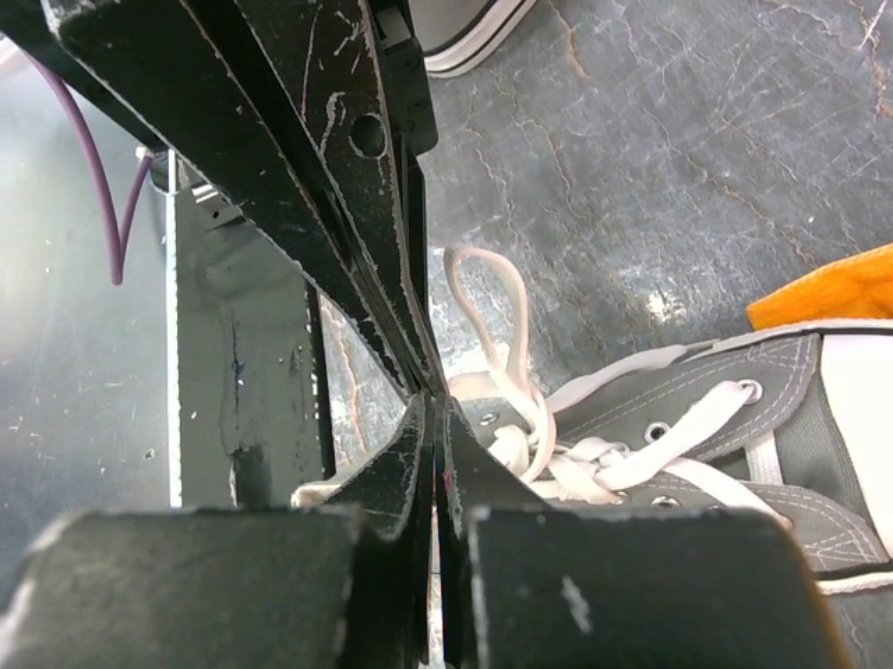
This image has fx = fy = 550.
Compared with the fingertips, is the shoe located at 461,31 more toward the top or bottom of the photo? top
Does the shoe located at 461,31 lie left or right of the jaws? right
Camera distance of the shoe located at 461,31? 11.6 inches
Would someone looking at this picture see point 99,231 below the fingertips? no
